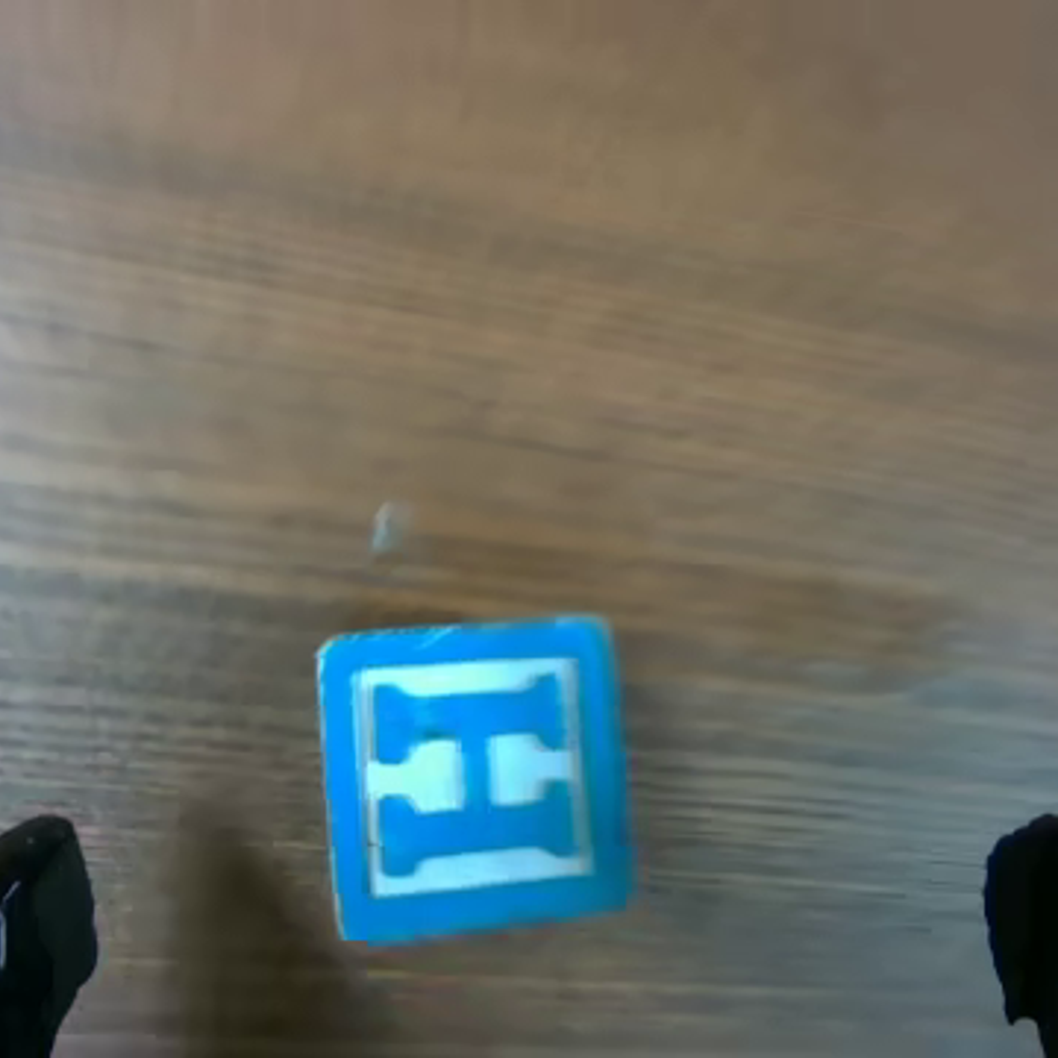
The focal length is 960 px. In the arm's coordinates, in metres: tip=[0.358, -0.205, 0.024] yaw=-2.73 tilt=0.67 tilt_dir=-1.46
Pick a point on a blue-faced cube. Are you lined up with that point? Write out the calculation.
Blue-faced cube: pixel (468, 706)
Spot straight below the gripper: (542, 864)
Error right in the image: about -0.008 m
Error up in the image: about 0.016 m
Image right, in the arm's axes = (cos(yaw), sin(yaw)) = (cos(-2.73), sin(-2.73)) = (-0.916, -0.400)
Image up, in the arm's axes = (-sin(yaw), cos(yaw)) = (0.400, -0.916)
Move = error right * image right + error up * image up = -0.008 * (-0.916, -0.400) + 0.016 * (0.400, -0.916) = (0.014, -0.011) m
Goal = tip + move = (0.358, -0.205) + (0.014, -0.011) = (0.372, -0.216) m
Length of the move = sqrt(0.014^2 + (-0.011)^2) = 0.018 m
Lined up (within 0.02 m)? 0.018 < 0.02, so yes
